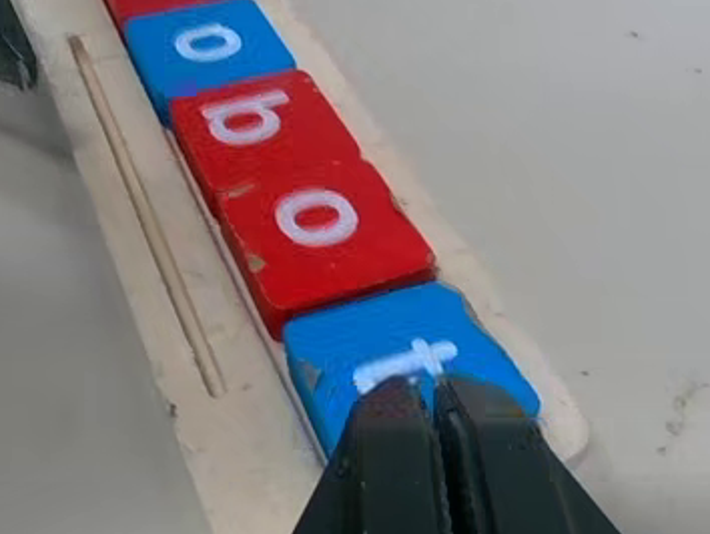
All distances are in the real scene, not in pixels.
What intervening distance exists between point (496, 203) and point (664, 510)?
7.4cm

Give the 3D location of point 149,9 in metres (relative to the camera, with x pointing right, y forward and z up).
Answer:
(-0.048, 0.189, 0.060)

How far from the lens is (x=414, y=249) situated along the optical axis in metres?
0.140

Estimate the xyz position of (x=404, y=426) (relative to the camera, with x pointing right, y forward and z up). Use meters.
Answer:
(0.005, 0.077, -0.016)

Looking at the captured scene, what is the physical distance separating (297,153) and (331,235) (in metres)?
0.023

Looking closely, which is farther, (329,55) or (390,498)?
(329,55)

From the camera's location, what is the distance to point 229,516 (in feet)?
0.398

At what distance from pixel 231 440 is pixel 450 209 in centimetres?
7.1

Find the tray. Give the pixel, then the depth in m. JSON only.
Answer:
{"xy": [227, 482], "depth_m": 0.125}

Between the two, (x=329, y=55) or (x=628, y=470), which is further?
(x=329, y=55)

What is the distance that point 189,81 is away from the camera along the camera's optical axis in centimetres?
17.1

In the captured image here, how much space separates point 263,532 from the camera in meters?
0.119

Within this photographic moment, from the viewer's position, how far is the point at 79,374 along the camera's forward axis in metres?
0.140

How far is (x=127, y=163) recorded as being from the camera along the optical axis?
6.60 inches

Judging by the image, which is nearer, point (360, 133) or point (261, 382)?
point (261, 382)

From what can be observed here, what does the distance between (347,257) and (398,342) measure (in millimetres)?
23

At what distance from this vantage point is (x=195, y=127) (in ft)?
0.525

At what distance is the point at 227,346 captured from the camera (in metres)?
0.143
